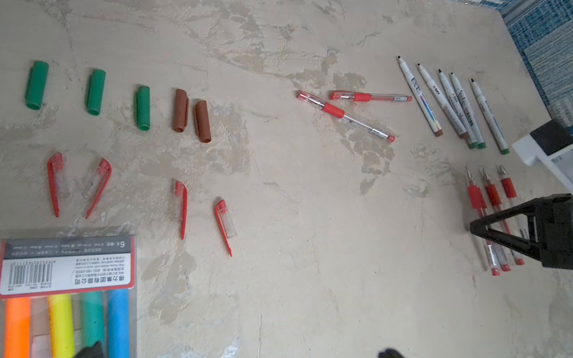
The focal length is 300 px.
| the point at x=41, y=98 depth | 24cm |
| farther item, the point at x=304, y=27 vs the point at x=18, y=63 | the point at x=304, y=27 |
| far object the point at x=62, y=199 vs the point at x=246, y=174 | the point at x=246, y=174 |
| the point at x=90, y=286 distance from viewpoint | 20cm |
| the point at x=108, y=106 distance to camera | 27cm |
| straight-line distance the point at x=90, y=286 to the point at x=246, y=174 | 17cm |
